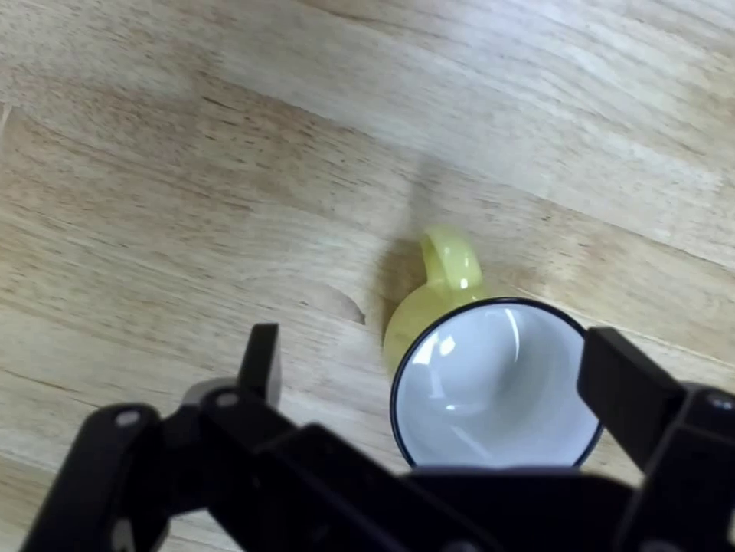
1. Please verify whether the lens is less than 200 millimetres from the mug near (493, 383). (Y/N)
N.
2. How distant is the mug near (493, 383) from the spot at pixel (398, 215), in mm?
About 110 millimetres.
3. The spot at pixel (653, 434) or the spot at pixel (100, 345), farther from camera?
The spot at pixel (100, 345).
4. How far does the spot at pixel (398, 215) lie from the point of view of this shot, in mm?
About 316 millimetres.
